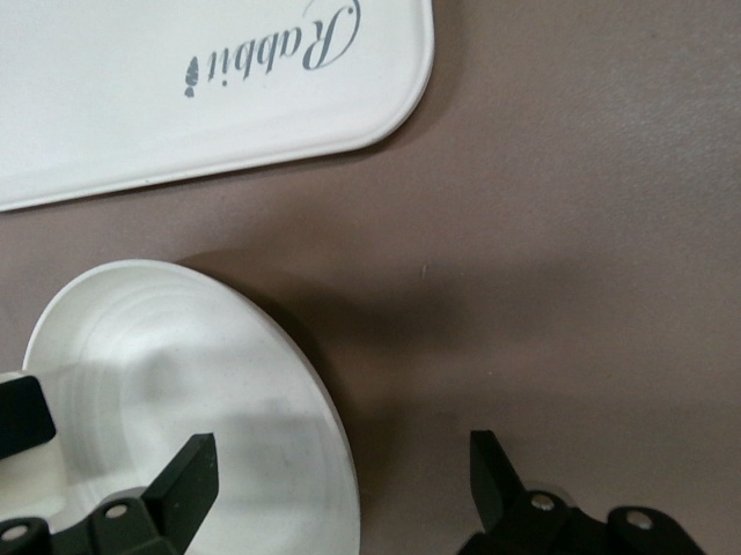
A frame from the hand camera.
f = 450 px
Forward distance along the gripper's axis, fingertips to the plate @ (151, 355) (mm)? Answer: 66 millimeters from the fingertips.
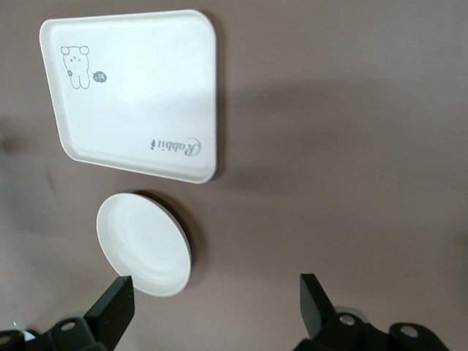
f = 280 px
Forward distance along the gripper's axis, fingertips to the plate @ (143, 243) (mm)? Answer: 340 millimeters from the fingertips.
